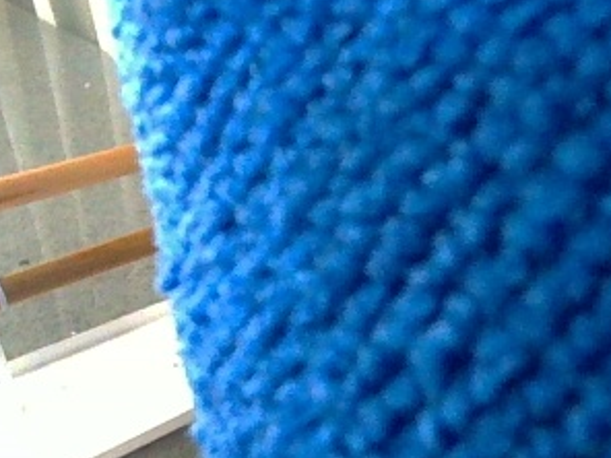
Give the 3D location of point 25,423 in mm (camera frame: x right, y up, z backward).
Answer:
(-156, -112, -487)

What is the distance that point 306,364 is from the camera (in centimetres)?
6.4

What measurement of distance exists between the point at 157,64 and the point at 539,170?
1.41 inches

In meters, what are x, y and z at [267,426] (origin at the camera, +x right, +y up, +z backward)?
(-0.003, -0.016, -0.066)

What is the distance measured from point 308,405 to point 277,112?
0.95 inches

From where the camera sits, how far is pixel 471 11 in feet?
0.208

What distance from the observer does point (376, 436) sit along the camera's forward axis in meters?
0.060

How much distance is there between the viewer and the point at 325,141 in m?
0.068

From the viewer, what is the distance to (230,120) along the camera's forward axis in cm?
7.2

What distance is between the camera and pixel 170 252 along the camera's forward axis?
0.243 ft

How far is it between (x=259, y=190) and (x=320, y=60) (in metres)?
0.012

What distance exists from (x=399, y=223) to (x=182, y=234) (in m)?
0.020

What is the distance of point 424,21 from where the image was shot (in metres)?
0.065

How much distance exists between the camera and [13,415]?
0.494 meters

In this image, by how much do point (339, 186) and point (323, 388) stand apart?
0.016 m

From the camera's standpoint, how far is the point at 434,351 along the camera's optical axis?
5.9 centimetres

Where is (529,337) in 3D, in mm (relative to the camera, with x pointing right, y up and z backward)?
(16, -8, -56)

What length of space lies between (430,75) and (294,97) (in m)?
0.012
